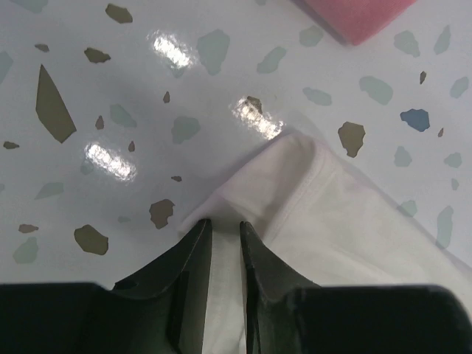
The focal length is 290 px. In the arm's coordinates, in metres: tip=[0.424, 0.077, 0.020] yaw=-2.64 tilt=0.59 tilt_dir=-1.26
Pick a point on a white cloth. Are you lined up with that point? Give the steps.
White cloth: at (335, 230)
Where the gripper would land: (224, 223)
Offset right in the picture ~ 0.063 m
Offset up in the picture ~ -0.006 m
Picture right, in the arm's axes = (cos(yaw), sin(yaw)) = (cos(-2.64), sin(-2.64)) = (-0.877, -0.481)
Picture up, in the arm's axes = (-sin(yaw), cos(yaw)) = (0.481, -0.877)
Move = offset right * picture right + offset up * picture up = 0.063 * (-0.877, -0.481) + (-0.006) * (0.481, -0.877) = (-0.058, -0.025) m
Target = tip + move = (0.424, 0.077) + (-0.058, -0.025) = (0.366, 0.052) m
Distance to move = sqrt((-0.058)**2 + (-0.025)**2) = 0.063 m
Lined up (within 0.02 m)? 0.063 >= 0.02, so no
